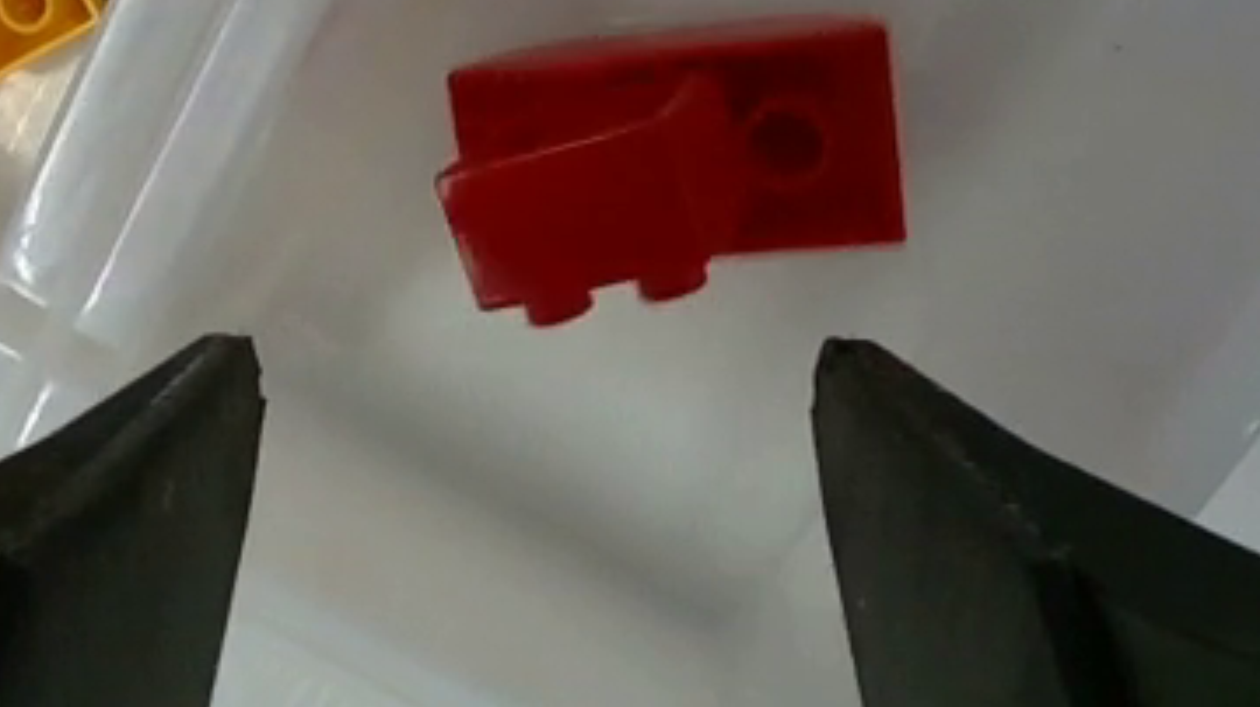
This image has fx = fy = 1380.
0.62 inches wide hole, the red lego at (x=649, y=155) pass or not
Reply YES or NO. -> NO
